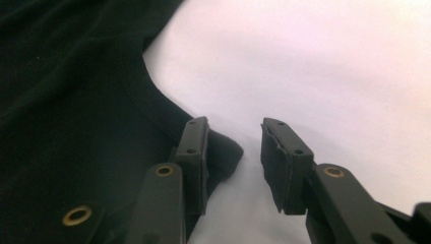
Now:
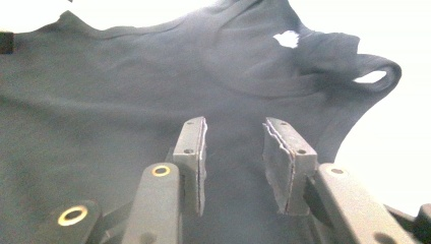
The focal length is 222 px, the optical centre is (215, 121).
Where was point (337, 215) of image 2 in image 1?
on the gripper
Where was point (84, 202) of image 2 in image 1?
on the gripper
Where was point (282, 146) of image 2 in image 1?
on the gripper
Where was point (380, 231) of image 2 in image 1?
on the gripper
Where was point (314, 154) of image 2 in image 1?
on the gripper
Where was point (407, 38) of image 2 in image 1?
out of view
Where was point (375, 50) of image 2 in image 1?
out of view
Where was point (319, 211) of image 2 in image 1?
on the gripper
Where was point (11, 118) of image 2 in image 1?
out of view
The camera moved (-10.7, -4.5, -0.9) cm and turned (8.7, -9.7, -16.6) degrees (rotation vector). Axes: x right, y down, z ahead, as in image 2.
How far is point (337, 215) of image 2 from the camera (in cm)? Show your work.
In image 1: it moves with the camera, so can't triangulate
Depth by eye ≈ 5.3 cm
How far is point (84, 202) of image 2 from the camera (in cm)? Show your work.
In image 1: it moves with the camera, so can't triangulate
Depth by eye ≈ 6.0 cm
